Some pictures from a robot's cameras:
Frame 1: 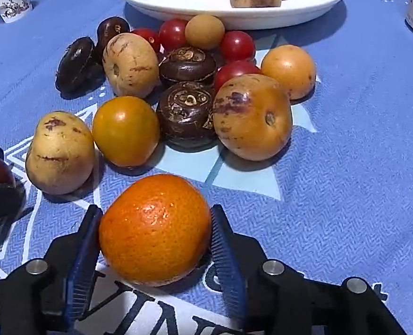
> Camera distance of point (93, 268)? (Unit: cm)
approximately 9.5 centimetres
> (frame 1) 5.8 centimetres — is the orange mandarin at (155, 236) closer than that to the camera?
no
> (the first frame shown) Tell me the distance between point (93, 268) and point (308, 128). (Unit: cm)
approximately 14.1 centimetres
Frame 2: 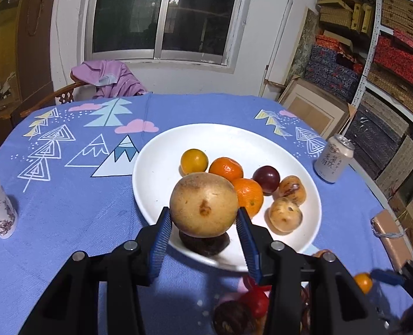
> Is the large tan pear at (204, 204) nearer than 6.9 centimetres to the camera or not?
no
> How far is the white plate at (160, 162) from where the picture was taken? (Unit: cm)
approximately 24.2 centimetres
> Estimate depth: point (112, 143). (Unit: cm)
approximately 28.2 centimetres
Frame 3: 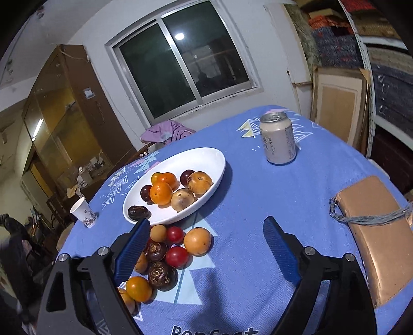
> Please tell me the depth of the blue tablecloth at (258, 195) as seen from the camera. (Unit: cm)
approximately 25.0 centimetres
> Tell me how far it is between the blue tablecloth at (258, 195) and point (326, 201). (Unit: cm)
approximately 11.3 centimetres
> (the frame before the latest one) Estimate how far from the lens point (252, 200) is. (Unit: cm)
approximately 18.1 centimetres
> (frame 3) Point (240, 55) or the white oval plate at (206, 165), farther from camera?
point (240, 55)
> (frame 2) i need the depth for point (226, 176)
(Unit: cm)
approximately 21.5 centimetres
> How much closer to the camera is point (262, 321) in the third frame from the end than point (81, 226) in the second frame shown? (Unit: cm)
9.2 centimetres
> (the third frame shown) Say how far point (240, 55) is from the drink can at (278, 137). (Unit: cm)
approximately 134.0 centimetres
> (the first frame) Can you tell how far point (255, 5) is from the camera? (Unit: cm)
approximately 20.9 centimetres
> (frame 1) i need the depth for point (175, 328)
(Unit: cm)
approximately 11.1 centimetres
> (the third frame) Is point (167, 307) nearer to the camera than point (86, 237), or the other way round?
point (167, 307)
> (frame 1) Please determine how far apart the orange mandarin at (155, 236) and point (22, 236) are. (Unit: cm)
approximately 9.6 centimetres
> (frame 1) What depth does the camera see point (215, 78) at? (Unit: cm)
approximately 17.5 centimetres
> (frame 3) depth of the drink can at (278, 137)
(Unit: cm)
approximately 25.2 centimetres
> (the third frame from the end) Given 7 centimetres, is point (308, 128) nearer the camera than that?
no
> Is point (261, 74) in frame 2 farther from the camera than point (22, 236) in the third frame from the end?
yes
